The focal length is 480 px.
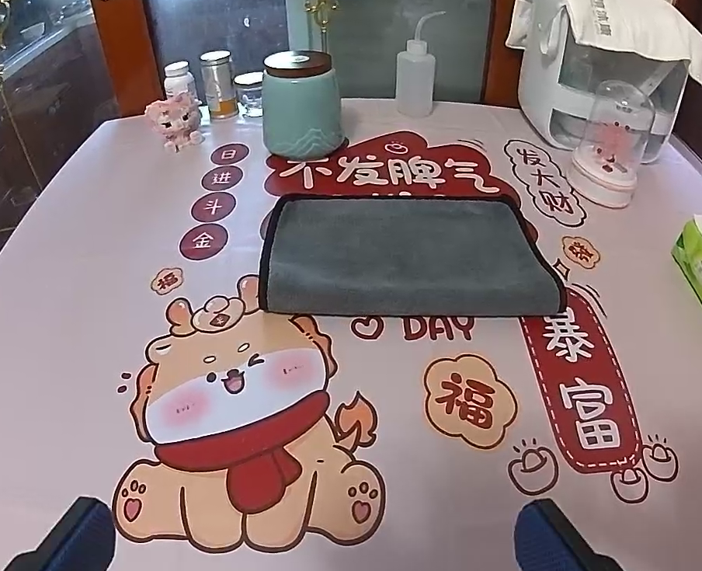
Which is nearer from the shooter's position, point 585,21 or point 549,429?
point 549,429

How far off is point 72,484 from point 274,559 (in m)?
0.18

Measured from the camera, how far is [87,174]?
0.66 m

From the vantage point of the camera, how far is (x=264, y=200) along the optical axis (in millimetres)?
582

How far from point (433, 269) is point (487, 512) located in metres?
0.24

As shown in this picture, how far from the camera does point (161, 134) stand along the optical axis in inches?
28.72

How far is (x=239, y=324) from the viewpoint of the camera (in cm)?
43.9

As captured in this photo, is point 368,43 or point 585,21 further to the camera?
point 368,43

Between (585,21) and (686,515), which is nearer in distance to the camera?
(686,515)

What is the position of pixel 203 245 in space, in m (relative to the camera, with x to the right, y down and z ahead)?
(-0.165, -0.049, 0.522)

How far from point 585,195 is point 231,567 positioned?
626mm

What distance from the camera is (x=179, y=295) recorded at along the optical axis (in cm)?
46.6

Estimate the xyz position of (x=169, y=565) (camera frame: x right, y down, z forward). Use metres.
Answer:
(-0.127, 0.194, 0.278)

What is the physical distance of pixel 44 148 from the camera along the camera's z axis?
0.91 meters

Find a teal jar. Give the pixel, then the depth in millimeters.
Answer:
(303,103), 589 millimeters

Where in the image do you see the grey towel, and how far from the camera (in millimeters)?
[402,257], 489 millimeters

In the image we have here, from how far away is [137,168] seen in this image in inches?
25.80

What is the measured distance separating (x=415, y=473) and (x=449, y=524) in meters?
0.05

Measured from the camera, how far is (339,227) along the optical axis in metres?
0.52
